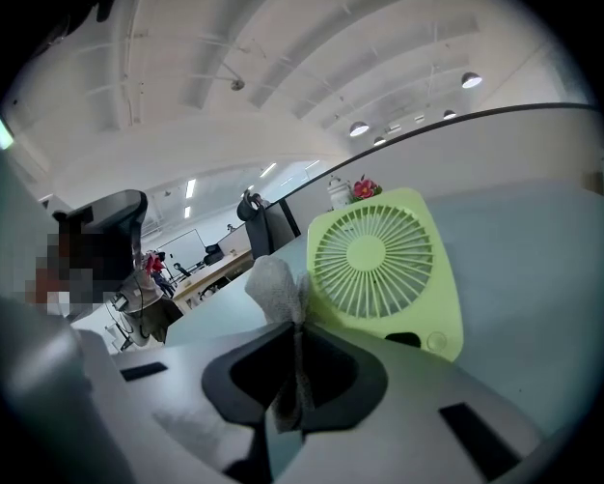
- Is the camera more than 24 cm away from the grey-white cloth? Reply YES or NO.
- NO
